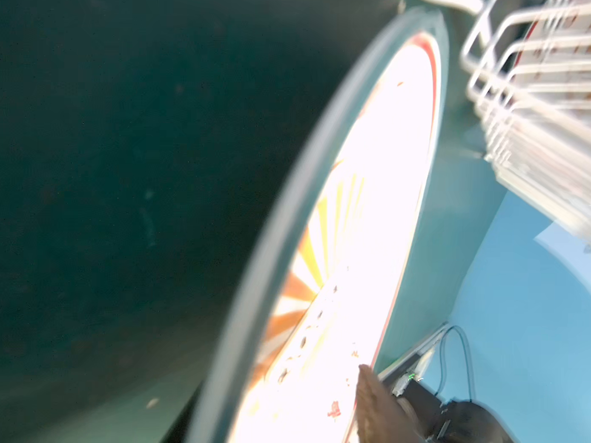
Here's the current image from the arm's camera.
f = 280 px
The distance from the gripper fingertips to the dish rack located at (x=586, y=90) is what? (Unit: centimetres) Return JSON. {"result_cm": 26.6}
